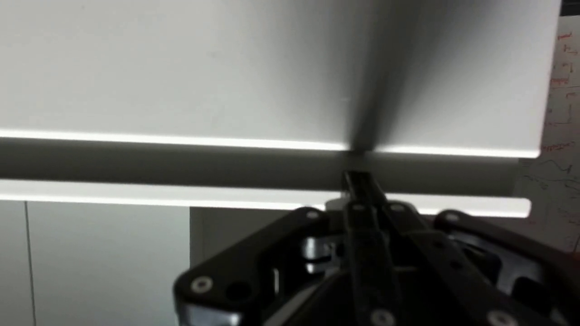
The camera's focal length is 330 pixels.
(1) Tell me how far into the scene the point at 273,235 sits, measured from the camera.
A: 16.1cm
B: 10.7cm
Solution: B: 10.7cm
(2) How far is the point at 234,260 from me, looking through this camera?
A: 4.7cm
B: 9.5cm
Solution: B: 9.5cm
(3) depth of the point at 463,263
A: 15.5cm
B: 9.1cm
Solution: B: 9.1cm
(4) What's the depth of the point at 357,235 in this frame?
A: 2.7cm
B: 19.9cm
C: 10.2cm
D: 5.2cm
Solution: C: 10.2cm
